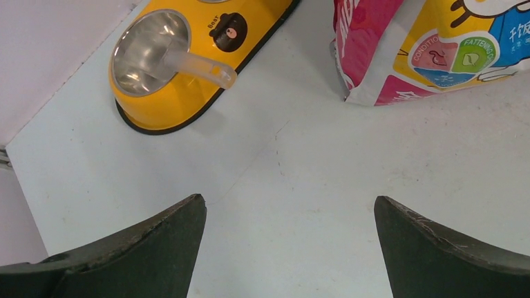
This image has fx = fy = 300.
how much do we shift the wrist sideways to center the fingers on the yellow double-bowl feeder at (191, 41)
(a) left by 13.3 centimetres (b) right by 13.3 centimetres
a
how much do we shift the wrist sideways to center the fingers on the translucent scoop at (156, 53)
(a) left by 20.4 centimetres (b) right by 20.4 centimetres
a
how much do we shift the wrist sideways to center the fingers on the pet food bag at (420, 48)
(a) left by 9.5 centimetres (b) right by 9.5 centimetres
b
